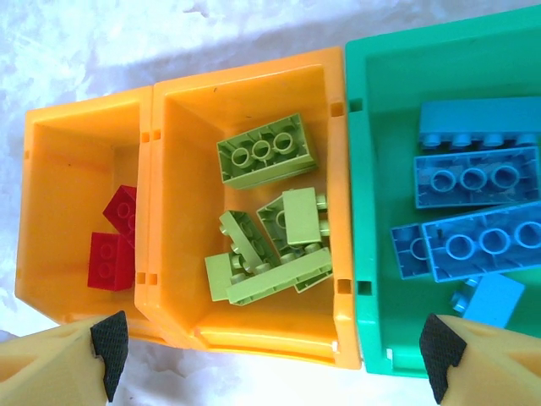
In terms of distance from the viewer, the blue lego at (482, 243) is, compared with the red lego at (112, 266), closer.
For the green plastic bin at (485, 57) to get to the red lego at (112, 266), it must be dragged across the image to the left.
In the image, the sideways direction toward the blue lego at (482, 243) for the gripper is right.
Left/right direction to push the blue lego at (482, 243) to the green brick at (275, 151): left.
the depth move for the red lego at (112, 266) to reach the green plastic bin at (485, 57), relative to the camera, is closer
Toward the green brick at (275, 151), the blue lego at (482, 243) must move in the image in this vertical direction: up.
In image terms, the vertical direction the green plastic bin at (485, 57) must move to reach the red lego at (112, 266) is down.
